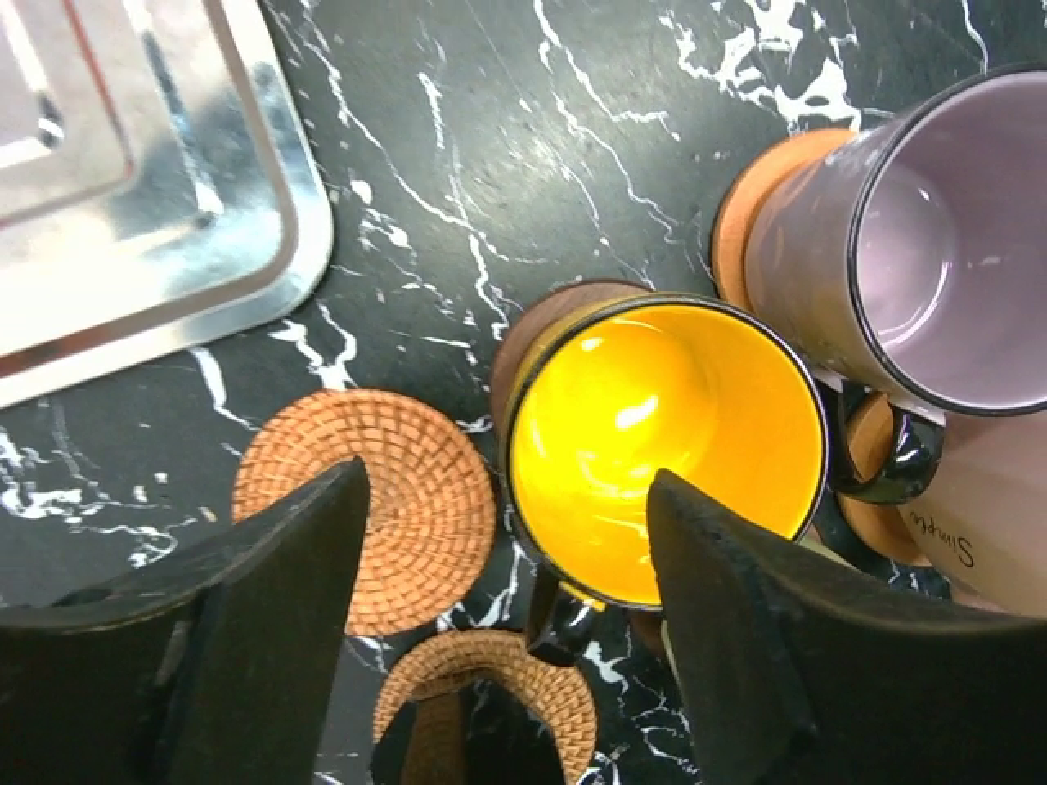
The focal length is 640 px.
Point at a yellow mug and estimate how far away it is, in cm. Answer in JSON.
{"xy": [638, 385], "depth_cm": 24.8}
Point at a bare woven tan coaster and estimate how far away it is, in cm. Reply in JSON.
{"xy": [431, 522], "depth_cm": 26.4}
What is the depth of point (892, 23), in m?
0.240
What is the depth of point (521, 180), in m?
0.246
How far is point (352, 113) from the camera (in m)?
0.239
